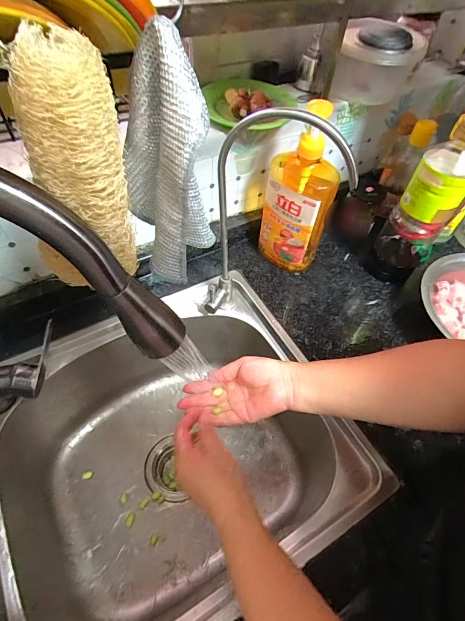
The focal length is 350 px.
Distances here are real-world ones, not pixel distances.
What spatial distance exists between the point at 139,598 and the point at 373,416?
42.9cm

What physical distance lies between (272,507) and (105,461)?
296mm

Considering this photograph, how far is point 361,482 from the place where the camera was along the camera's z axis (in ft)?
1.438

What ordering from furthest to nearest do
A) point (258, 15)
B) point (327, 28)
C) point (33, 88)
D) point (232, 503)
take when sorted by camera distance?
point (327, 28), point (258, 15), point (232, 503), point (33, 88)

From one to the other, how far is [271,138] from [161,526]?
643 millimetres

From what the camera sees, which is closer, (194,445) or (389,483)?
(194,445)

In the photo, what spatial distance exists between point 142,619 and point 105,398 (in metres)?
0.321

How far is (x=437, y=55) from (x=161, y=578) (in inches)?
42.67

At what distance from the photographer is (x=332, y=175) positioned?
1.709 feet

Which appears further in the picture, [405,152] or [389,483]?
[405,152]

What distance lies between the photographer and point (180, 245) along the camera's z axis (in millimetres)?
271

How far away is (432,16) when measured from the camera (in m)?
0.561

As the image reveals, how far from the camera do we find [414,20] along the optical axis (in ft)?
1.831

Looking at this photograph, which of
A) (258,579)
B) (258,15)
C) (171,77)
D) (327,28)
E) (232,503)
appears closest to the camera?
(171,77)

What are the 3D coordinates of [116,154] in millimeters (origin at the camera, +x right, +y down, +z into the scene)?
(-75, -101, 225)

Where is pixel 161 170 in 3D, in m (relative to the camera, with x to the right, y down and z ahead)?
(-0.051, -0.100, 0.249)

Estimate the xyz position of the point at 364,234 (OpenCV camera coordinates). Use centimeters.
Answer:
(26.0, -14.9, 68.3)

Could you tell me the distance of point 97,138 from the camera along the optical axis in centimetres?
20.6

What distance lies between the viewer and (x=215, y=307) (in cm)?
54.1

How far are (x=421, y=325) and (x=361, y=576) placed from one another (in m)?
0.369

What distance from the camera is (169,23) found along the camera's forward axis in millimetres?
202

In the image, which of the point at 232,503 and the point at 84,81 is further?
the point at 232,503

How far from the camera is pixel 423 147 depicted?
60.9cm
